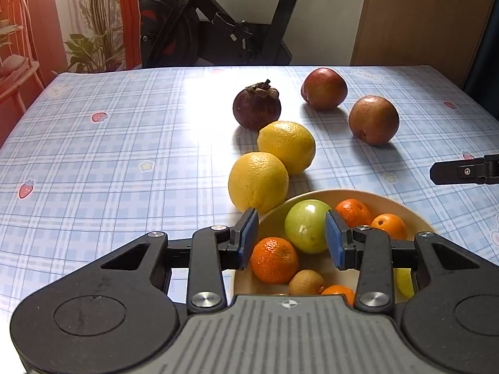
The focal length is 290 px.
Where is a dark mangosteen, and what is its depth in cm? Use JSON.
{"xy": [257, 105], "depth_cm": 33.9}
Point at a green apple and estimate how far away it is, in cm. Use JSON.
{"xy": [307, 224], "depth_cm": 21.5}
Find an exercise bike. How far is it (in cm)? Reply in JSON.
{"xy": [210, 2], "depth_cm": 99.7}
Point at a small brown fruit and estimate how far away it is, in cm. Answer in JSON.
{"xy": [306, 281], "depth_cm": 18.9}
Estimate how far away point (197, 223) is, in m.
0.255
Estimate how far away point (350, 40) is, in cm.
128.3
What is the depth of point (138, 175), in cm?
28.9
